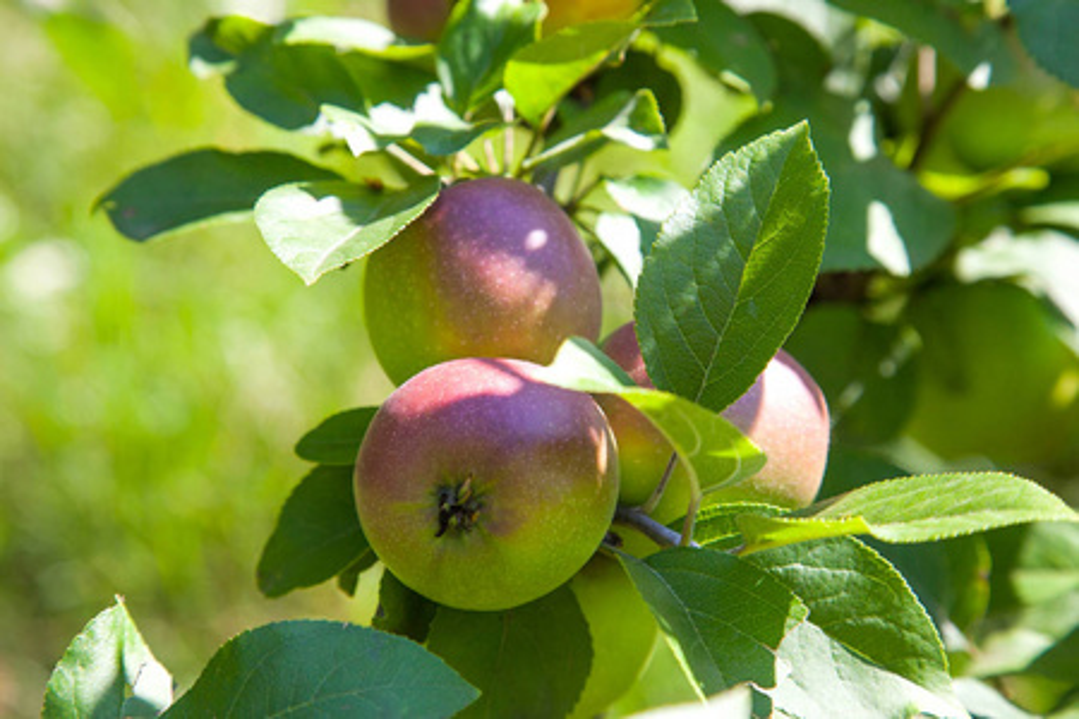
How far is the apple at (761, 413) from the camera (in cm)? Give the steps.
Edges: (597, 400), (826, 400)
True span ≈ 6.0 cm
Apparent span = 826 − 597 = 229 px
Focal length ≈ 4100 px
Distance = focal length × true span / apparent span = 4100 × 6.0 / 229 = 107.4 cm
